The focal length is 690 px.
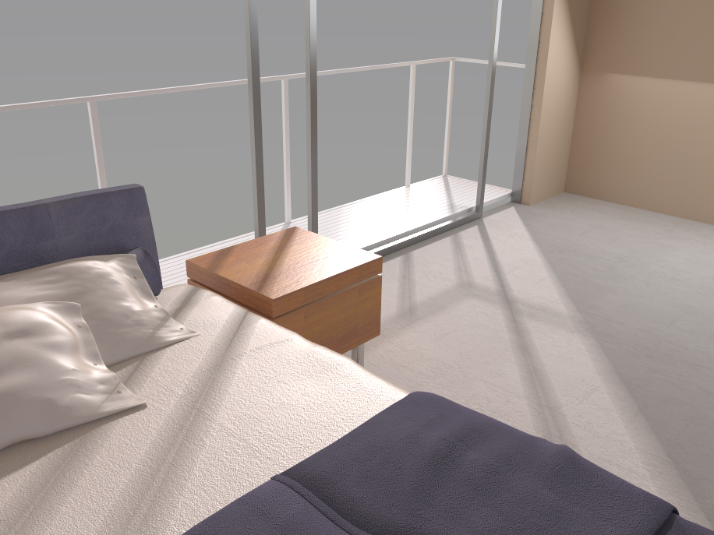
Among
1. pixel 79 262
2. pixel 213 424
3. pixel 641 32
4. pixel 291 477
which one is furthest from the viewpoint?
pixel 641 32

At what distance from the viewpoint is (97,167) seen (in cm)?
374

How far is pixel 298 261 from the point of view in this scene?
9.60ft

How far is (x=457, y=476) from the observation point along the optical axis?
1.60 metres

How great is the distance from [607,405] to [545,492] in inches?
61.0

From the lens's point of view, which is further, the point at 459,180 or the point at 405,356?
the point at 459,180

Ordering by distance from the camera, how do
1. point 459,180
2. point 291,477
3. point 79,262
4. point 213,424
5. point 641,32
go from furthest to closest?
point 459,180
point 641,32
point 79,262
point 213,424
point 291,477

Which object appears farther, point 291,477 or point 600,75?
point 600,75

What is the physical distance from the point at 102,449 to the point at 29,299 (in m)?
0.61

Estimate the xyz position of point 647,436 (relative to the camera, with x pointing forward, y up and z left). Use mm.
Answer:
(2760, -679, -1166)

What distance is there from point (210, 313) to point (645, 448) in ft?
5.74

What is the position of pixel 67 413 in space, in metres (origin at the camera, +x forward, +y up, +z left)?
(1.79, -0.38, 0.75)

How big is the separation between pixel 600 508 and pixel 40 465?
4.33 ft

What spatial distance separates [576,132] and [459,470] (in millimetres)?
4743

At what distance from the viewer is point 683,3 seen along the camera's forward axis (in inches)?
196

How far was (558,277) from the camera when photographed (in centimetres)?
425

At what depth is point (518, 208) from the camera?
5553mm

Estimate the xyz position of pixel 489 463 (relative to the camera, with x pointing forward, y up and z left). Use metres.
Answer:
(1.64, -0.47, -0.32)

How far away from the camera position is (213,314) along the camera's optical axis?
7.98ft

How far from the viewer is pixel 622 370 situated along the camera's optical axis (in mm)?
3236

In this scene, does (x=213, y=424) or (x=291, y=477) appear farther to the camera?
(x=213, y=424)

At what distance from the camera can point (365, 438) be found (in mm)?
1768

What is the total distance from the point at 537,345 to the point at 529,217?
2086 millimetres
